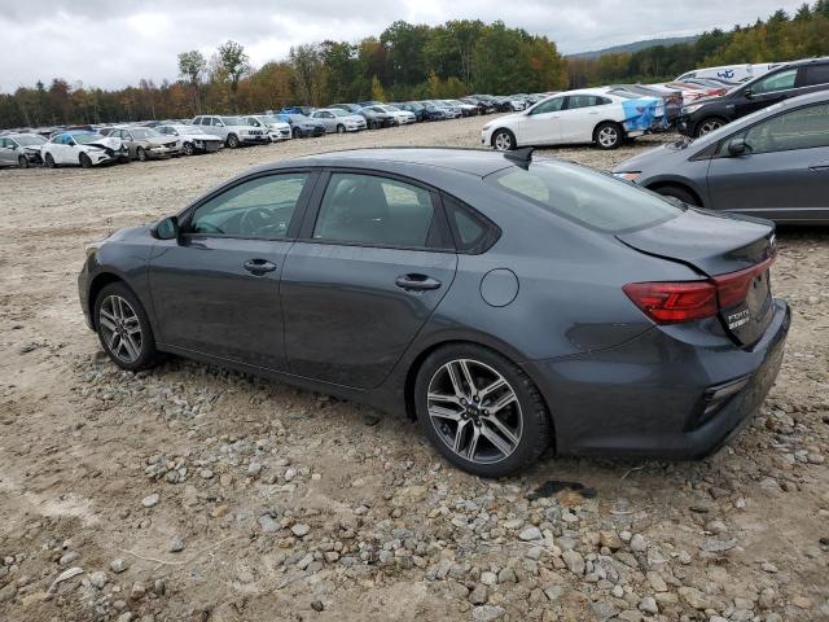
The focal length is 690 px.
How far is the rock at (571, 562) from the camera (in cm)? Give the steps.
Endpoints: (568, 550), (581, 575)
Actual size ≈ 11.6 cm
Apparent size = √((581 - 568)² + (575 - 550)²) = 28 px
Distance from the camera = focal length × actual size / apparent size = 690 × 11.6 / 28 = 285.9 cm
